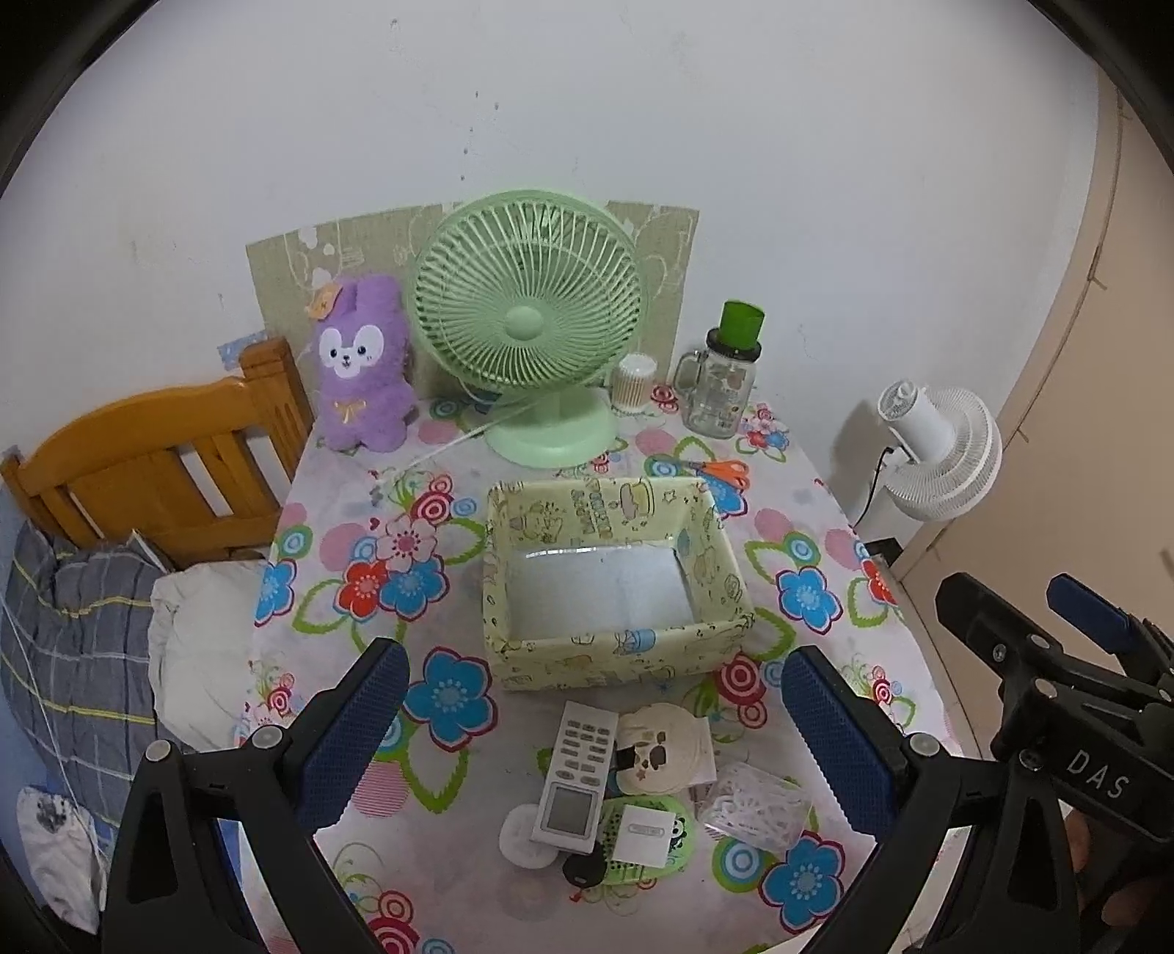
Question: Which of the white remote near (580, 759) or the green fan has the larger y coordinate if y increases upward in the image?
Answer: The green fan

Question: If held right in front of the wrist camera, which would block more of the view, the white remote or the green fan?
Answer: The green fan

